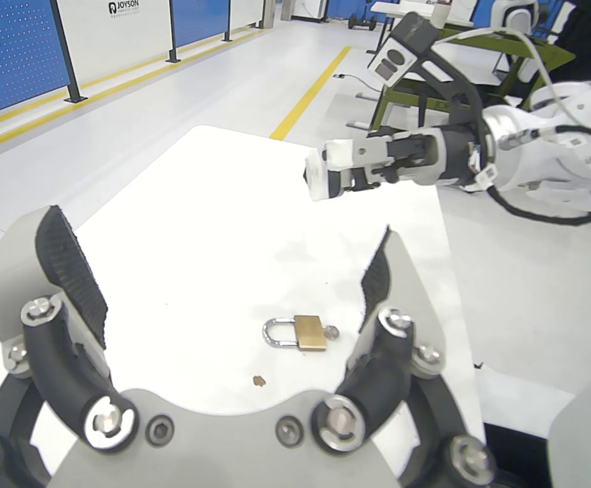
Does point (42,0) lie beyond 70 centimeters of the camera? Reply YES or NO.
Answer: YES
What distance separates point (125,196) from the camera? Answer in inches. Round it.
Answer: Roughly 20 inches.
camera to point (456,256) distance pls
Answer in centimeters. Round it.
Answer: 161 centimeters from the camera.
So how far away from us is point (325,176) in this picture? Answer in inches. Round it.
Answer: Looks like 12 inches.
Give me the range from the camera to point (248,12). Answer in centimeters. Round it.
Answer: It's roughly 414 centimeters from the lens.
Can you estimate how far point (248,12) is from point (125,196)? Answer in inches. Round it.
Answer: Around 194 inches.
